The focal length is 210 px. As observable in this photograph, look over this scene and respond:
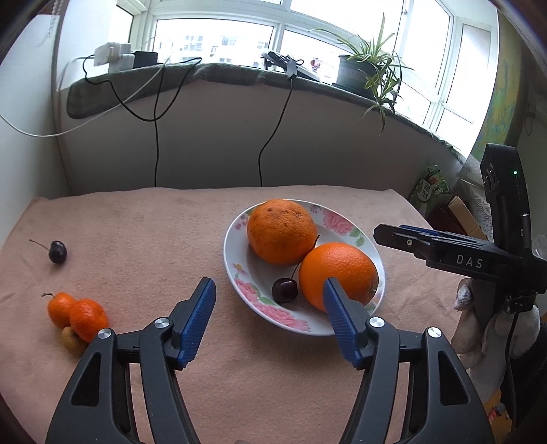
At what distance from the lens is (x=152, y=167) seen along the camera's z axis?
0.387 m

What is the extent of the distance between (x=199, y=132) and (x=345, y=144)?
0.361 meters

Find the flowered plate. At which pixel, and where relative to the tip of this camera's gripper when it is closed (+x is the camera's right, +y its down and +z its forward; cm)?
(236, 263), offset (-3.0, -0.1, 6.3)

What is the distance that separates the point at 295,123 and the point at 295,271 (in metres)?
0.343

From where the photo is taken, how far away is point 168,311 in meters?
0.166

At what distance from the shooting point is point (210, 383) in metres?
0.125

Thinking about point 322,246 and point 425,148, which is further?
point 425,148

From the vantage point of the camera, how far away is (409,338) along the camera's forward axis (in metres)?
0.064

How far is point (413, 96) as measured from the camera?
3.989 ft

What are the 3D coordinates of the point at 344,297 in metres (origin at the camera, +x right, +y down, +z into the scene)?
(0.036, 0.034, 0.094)

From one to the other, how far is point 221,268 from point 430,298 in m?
0.286

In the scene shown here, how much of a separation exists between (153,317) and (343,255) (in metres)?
0.176

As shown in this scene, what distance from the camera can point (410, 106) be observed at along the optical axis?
1.286 m

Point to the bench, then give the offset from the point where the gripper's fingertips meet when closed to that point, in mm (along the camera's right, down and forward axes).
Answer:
(144, 235), offset (-151, -24, 91)

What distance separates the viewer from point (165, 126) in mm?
342

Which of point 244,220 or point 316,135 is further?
point 316,135

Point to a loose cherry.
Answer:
[57,252]

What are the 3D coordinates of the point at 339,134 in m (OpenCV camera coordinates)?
(0.176, -0.235, 0.472)

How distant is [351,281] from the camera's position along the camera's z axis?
148mm

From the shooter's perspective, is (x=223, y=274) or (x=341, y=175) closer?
(x=223, y=274)
